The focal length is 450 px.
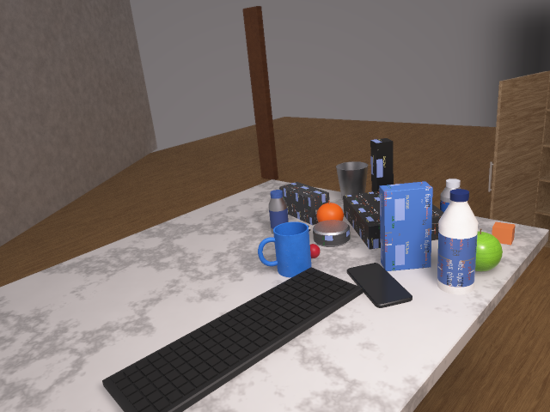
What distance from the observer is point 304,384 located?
2.039ft

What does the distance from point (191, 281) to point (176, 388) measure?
0.329 metres

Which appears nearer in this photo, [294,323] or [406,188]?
[294,323]

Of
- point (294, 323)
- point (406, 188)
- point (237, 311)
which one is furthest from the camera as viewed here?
point (406, 188)

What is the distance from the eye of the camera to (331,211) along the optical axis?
108.4 centimetres

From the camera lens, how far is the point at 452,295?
0.790 meters

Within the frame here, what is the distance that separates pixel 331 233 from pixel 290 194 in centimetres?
23.0

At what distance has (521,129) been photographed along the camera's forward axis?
210.6 cm

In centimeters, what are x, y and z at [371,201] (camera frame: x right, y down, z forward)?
(23.7, -1.2, 111.0)

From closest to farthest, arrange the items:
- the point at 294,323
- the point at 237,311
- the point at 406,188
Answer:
1. the point at 294,323
2. the point at 237,311
3. the point at 406,188

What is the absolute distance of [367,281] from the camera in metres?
0.848

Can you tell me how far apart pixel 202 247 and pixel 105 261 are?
8.99 inches

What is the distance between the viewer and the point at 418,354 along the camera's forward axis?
25.82 inches

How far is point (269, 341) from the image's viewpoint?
69.6cm

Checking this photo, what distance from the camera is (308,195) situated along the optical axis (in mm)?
1144

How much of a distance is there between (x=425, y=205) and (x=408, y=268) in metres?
0.132

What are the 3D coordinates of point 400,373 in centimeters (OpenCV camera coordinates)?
(17.4, 23.2, 62.3)

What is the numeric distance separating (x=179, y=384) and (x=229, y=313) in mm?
172

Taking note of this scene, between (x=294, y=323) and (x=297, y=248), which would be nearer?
(x=294, y=323)

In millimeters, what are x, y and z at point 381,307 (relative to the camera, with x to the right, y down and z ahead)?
(181, 174, 773)

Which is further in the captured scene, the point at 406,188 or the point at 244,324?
the point at 406,188

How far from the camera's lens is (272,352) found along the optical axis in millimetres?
690

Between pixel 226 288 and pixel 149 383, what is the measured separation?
0.283 m
